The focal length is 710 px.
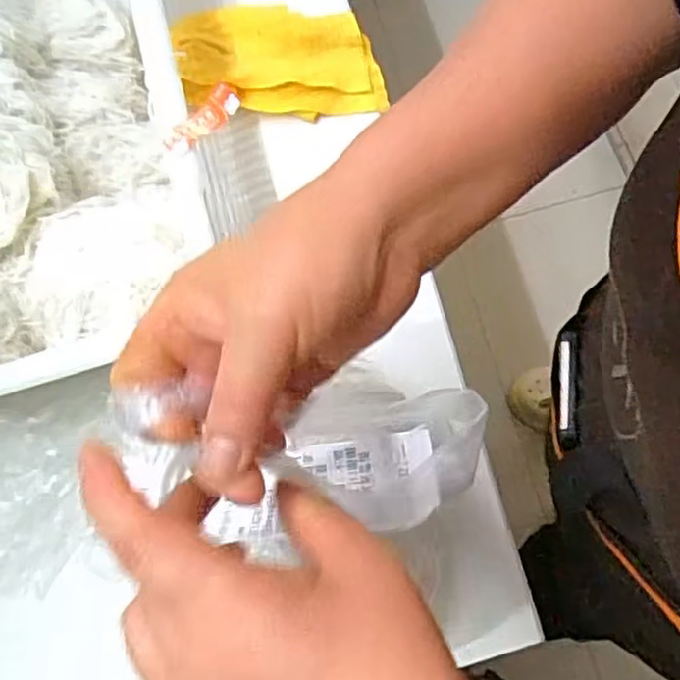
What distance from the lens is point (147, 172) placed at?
56.8 centimetres

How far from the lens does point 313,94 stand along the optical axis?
616 millimetres

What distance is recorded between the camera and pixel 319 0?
0.987m

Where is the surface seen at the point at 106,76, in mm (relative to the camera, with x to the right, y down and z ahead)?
(-191, -222, 599)

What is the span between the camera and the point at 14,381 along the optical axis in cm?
45.6

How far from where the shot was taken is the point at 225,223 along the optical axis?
1.946ft

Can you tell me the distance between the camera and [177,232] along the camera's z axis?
481 mm

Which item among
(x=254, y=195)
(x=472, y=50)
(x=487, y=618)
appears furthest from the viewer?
(x=254, y=195)

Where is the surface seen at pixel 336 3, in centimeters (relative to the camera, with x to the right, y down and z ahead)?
(-0.2, -48.5, 99.2)

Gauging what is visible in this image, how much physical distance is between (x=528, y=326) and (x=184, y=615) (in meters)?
1.158

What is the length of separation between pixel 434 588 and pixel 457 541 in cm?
3.6

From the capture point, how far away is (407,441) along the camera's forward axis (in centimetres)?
37.0

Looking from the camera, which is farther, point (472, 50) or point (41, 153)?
point (41, 153)

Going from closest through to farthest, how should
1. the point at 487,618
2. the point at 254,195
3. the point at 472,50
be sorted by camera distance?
the point at 472,50 < the point at 487,618 < the point at 254,195

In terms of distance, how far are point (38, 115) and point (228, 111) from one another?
0.530 ft

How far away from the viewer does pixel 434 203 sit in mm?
261

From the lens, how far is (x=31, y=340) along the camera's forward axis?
1.616 feet

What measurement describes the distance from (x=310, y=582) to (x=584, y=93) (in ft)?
0.743

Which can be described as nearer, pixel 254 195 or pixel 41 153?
pixel 41 153

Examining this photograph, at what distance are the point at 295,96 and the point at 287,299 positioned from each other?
16.91 inches

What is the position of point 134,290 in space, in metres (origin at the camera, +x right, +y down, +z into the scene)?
(-0.126, -0.033, 0.461)

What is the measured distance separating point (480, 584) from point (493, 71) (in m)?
0.368
